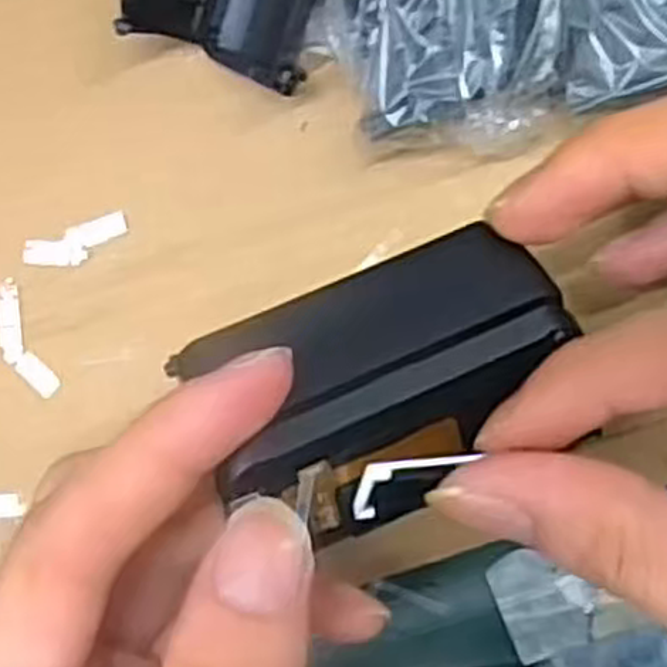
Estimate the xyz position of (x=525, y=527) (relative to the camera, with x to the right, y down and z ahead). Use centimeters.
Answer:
(3.0, 3.1, 16.6)

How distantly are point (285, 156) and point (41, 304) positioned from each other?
74 mm

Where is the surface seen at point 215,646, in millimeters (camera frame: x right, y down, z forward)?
(-19, 50, 161)

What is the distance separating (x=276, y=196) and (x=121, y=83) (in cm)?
5.0

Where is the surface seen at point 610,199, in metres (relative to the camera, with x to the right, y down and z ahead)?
(0.047, -0.023, 0.179)

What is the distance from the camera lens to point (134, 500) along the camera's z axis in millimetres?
157

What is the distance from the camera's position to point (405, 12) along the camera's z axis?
23.2cm

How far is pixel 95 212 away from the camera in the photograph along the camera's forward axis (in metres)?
0.26

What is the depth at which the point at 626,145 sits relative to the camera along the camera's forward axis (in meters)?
0.17

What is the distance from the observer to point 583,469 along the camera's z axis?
162mm

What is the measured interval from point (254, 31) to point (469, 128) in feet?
0.20

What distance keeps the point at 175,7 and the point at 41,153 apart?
53 millimetres

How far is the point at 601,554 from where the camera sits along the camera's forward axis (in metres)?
0.16

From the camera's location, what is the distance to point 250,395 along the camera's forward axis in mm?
160

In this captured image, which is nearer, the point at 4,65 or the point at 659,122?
the point at 659,122

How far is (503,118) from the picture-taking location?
9.21 inches

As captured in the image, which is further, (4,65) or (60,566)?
(4,65)

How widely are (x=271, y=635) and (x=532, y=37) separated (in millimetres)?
142

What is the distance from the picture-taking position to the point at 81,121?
0.27 metres
